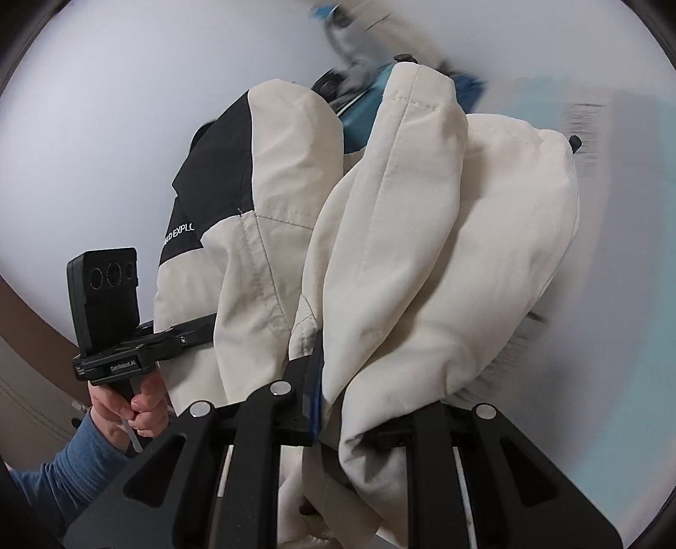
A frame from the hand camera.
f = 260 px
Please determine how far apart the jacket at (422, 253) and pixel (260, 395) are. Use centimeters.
8.0 centimeters.
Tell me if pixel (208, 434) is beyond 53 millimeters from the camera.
Yes.
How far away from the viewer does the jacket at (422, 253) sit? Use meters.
0.086 meters.
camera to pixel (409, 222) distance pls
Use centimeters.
8.8 centimeters.
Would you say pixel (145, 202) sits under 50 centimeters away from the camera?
No.
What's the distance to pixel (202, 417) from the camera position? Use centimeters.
7.4 centimeters.
